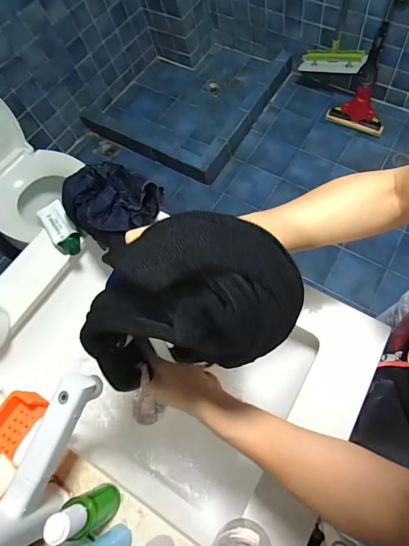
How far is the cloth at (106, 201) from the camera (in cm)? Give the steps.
Edge pixels: (61, 201), (162, 201)
True size ≈ 17.0 cm
Size in the image = 162 − 61 = 101 px
Focal length ≈ 350 px
Distance = focal length × true size ÷ size in the image = 350 × 17.0 ÷ 101 = 58.9 cm
